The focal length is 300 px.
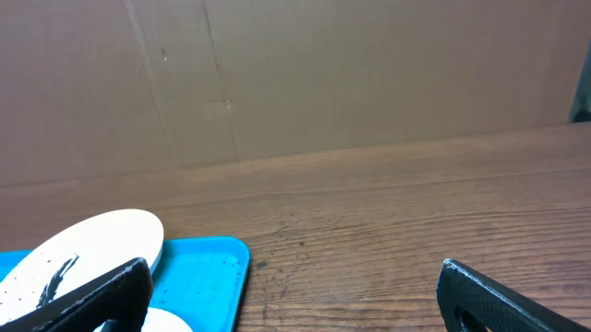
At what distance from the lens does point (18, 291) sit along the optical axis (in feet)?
1.11

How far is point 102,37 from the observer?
55.1 cm

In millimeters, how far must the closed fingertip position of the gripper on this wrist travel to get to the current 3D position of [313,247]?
286

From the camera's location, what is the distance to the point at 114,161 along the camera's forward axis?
669mm

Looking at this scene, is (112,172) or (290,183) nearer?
(290,183)

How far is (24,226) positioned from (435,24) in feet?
2.62

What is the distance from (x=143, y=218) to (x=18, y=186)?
0.53m

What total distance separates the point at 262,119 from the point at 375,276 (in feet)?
1.27

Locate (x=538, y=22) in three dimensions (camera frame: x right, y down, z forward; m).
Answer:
(0.418, -0.242, 0.504)

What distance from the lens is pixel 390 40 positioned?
1.734 ft

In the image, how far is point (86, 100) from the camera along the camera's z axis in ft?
2.00

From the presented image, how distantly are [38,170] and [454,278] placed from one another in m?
0.88

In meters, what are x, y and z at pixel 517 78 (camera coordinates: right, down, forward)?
(0.415, -0.159, 0.547)

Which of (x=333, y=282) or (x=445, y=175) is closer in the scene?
(x=333, y=282)

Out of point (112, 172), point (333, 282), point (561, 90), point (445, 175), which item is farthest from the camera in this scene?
point (112, 172)

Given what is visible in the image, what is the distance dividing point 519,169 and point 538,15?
0.880 feet

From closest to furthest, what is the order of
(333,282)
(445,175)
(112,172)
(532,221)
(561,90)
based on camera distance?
(333,282)
(532,221)
(445,175)
(561,90)
(112,172)

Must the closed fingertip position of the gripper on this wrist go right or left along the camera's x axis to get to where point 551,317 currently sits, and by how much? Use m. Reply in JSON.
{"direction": "right", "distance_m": 0.052}

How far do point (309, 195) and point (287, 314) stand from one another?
0.21 metres

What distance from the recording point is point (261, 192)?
0.51 metres

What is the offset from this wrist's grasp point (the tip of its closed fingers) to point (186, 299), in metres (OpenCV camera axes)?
(-0.115, 0.110, 0.226)

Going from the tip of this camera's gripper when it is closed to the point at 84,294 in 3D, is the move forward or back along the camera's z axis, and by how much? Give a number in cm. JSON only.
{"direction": "back", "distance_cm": 2.7}

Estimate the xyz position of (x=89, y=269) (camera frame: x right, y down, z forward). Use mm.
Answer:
(-255, 132, 372)

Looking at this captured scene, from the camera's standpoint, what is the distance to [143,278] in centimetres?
9.1

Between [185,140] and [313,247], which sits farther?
[185,140]

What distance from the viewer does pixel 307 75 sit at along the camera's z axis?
0.56 metres

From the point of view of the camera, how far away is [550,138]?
1.756 ft
